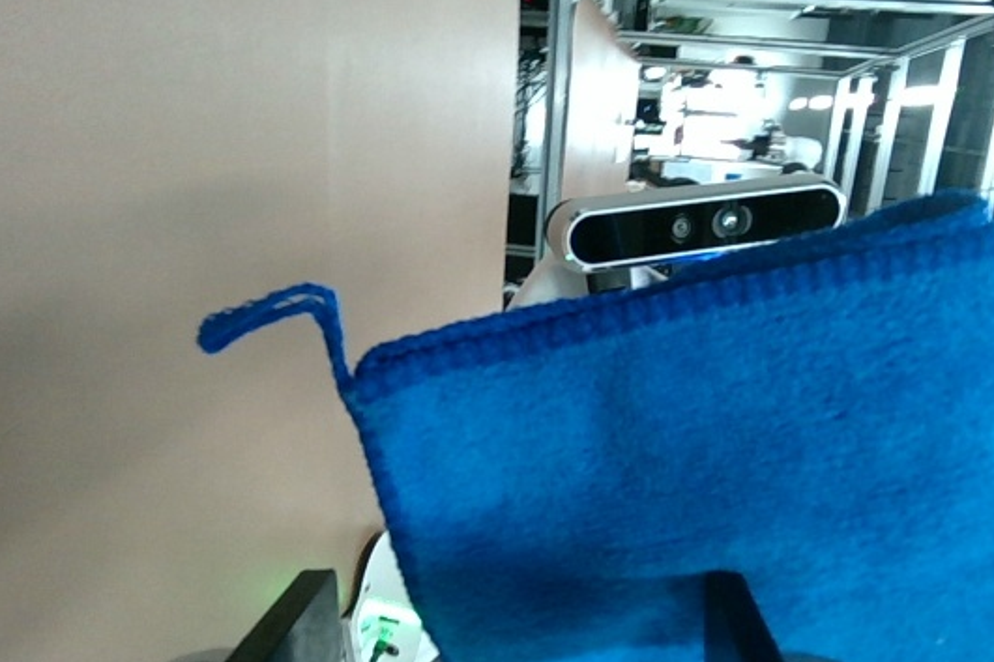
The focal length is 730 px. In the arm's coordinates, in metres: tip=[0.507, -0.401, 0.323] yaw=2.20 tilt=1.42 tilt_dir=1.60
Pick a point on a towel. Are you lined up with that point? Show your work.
Towel: pixel (712, 436)
Going straight down, the gripper lands at: (521, 624)
Offset right in the image ≈ 0.022 m
Offset up in the image ≈ 0.044 m
Image right, in the arm's axes = (cos(yaw), sin(yaw)) = (cos(2.20), sin(2.20)) = (-0.589, 0.808)
Image up, in the arm's axes = (-sin(yaw), cos(yaw)) = (-0.808, -0.589)
Move = offset right × image right + offset up × image up = 0.022 × (-0.589, 0.808) + 0.044 × (-0.808, -0.589) = (-0.049, -0.008) m
New position = tip + move = (0.507, -0.401) + (-0.049, -0.008) = (0.458, -0.409) m
Length of the move = √((-0.049)² + (-0.008)²) = 0.050 m
Lined up (within 0.02 m)? 0.050 ≥ 0.02, so no
